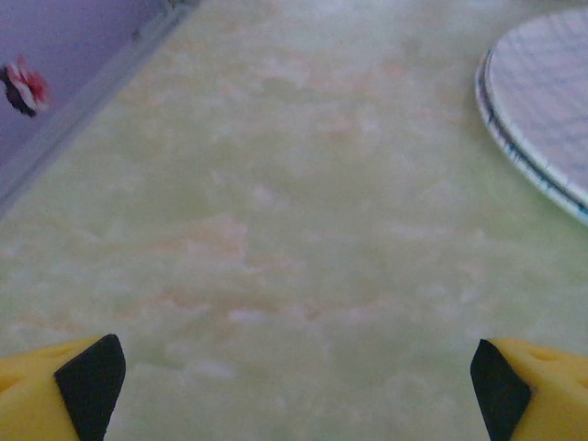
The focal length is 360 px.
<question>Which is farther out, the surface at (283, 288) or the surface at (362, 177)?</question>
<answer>The surface at (362, 177)</answer>
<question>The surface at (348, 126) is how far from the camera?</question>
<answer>0.232 meters</answer>
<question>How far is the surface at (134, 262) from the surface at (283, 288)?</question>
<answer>0.074 meters</answer>
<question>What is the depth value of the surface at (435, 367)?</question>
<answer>0.143 meters</answer>
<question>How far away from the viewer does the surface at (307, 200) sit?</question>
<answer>0.196 meters</answer>
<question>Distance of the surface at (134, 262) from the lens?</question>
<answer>0.175 meters</answer>
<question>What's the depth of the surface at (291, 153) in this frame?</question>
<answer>0.218 meters</answer>
